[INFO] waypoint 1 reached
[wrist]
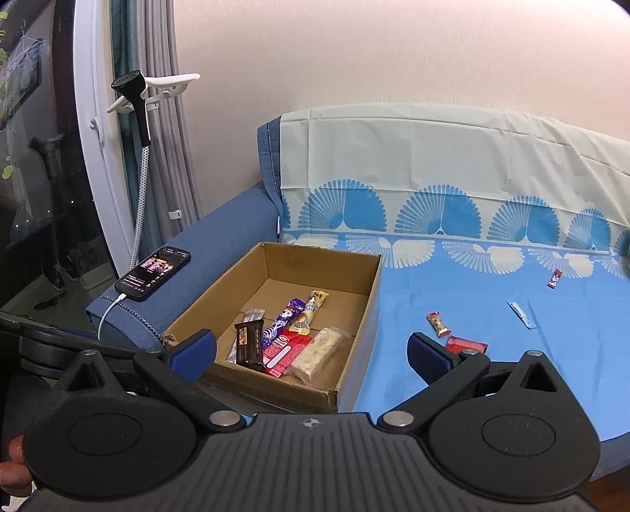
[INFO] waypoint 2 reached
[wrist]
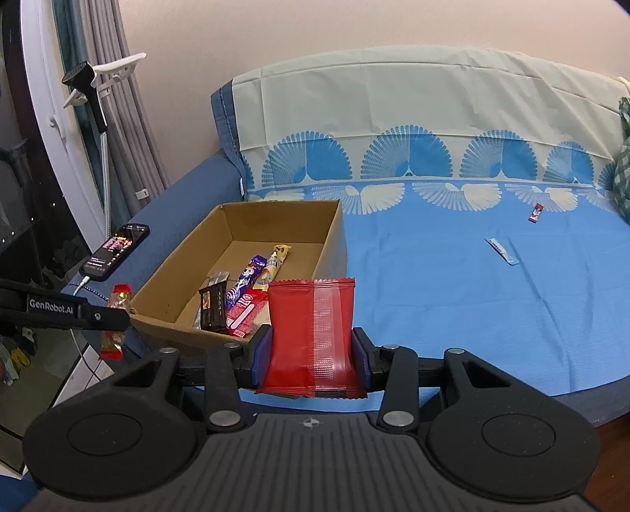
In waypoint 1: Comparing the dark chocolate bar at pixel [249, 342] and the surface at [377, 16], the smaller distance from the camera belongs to the dark chocolate bar at pixel [249, 342].
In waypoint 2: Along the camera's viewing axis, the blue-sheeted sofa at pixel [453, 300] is 47.3 cm out.
